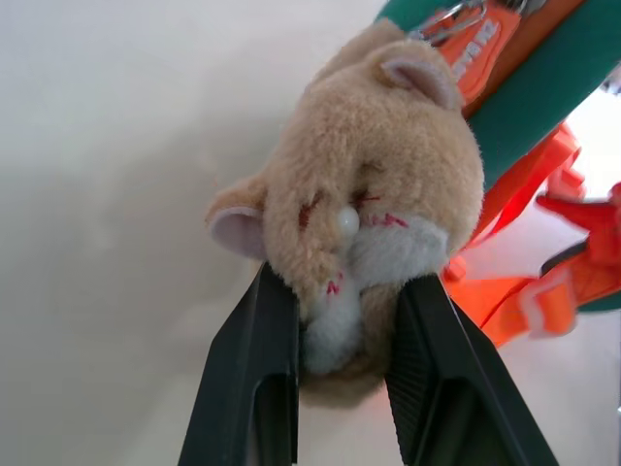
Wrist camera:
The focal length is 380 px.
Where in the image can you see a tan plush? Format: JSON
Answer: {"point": [363, 204]}
